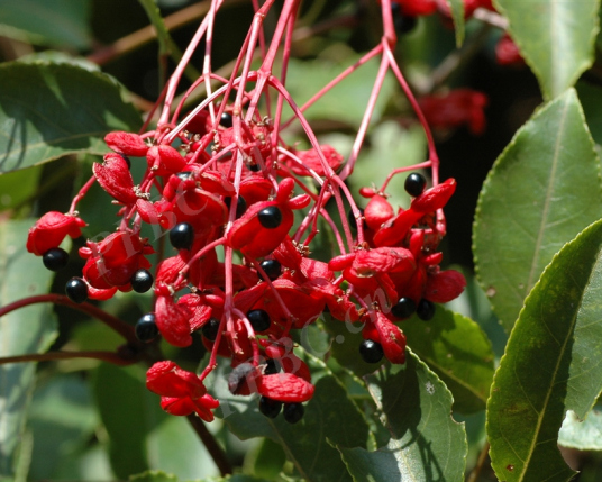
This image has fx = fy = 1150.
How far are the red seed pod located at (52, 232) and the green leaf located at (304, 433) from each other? 6.9 centimeters
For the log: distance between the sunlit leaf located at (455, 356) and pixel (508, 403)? 3.2 centimeters
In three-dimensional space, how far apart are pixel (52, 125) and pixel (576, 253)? 12.8 centimeters
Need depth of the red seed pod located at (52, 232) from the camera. 23.3 centimeters
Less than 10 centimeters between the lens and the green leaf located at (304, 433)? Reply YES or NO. NO
